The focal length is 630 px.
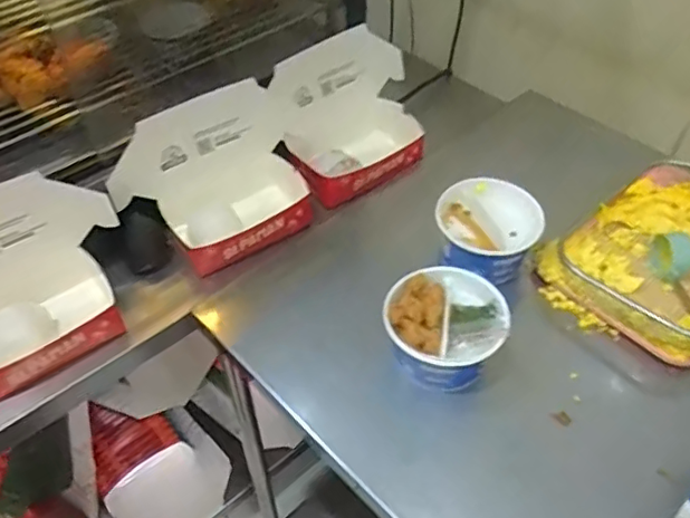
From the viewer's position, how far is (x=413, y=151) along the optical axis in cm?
90.2

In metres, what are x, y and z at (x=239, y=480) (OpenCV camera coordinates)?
(-0.210, 0.441, 1.251)

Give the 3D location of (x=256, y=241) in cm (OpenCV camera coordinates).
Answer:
(-11.5, -2.2, 81.6)

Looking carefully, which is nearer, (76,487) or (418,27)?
(76,487)

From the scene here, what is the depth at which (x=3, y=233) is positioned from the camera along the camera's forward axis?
719 mm

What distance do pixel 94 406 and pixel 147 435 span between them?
0.12m

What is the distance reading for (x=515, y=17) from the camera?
1.21m

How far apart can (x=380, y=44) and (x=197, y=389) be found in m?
0.76

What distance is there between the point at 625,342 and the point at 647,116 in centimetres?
61.4

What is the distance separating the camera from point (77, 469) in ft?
3.78

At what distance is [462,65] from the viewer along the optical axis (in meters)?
1.32

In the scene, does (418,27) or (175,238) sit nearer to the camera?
(175,238)

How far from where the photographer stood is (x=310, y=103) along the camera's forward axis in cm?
89.0

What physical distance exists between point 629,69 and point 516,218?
1.867ft

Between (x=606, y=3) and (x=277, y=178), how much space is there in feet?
2.24

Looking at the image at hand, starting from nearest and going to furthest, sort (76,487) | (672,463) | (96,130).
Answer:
(672,463)
(96,130)
(76,487)

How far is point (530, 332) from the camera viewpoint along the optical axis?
71.5 cm

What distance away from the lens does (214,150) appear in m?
0.83

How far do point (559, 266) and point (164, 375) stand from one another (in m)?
0.82

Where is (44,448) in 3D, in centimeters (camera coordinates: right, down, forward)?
(-53.8, 33.8, 112.4)

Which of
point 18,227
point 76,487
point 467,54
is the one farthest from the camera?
point 467,54

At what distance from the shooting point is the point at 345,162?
0.88m

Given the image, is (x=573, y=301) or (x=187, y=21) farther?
(x=187, y=21)
